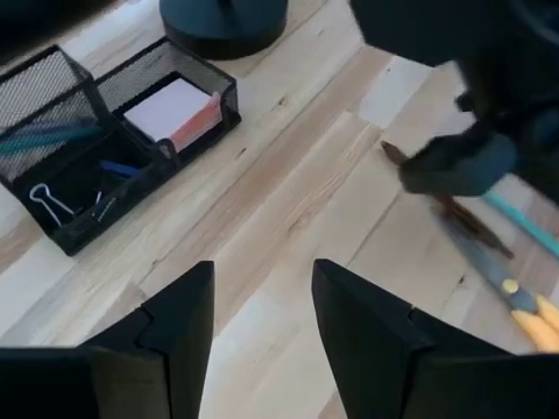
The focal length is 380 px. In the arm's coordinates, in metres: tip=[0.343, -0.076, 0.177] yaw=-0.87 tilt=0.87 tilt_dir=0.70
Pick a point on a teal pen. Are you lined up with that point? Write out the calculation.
Teal pen: pixel (553, 246)
Spot straight below the gripper: (246, 369)
Gap right in the image ≈ 0.250 m
Gap up in the image ≈ 0.090 m
Image right, in the arm's axes = (cos(yaw), sin(yaw)) = (cos(-0.87), sin(-0.87)) = (0.645, -0.764)
Image up, in the arm's axes = (-sin(yaw), cos(yaw)) = (0.764, 0.645)
Move = gap right × image right + gap up × image up = 0.250 × (0.645, -0.764) + 0.090 × (0.764, 0.645) = (0.230, -0.133) m
Target = tip + move = (0.343, -0.076) + (0.230, -0.133) = (0.573, -0.209) m
Distance to move = √(0.230² + (-0.133)²) = 0.266 m
Lined up (within 0.02 m)? 0.266 ≥ 0.02, so no
